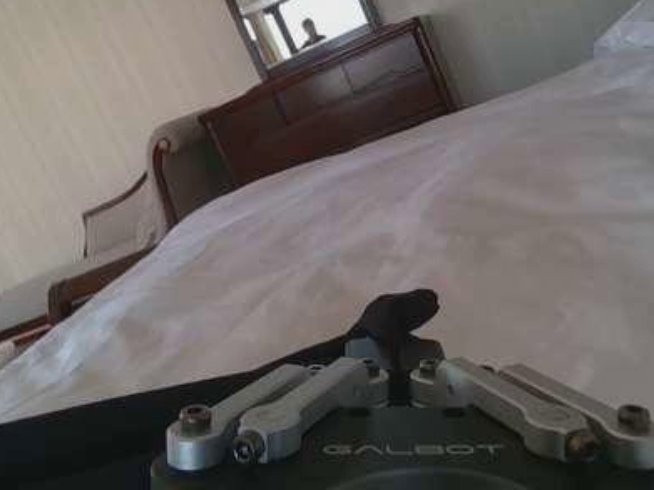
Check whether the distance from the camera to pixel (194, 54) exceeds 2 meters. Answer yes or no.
Yes
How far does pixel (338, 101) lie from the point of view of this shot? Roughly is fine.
3.0 meters
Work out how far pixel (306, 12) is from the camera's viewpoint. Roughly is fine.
3.3 meters
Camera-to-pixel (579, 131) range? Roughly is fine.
0.7 meters
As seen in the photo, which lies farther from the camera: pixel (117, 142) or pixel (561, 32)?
Pixel (117, 142)
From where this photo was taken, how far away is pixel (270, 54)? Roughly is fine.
3.4 meters
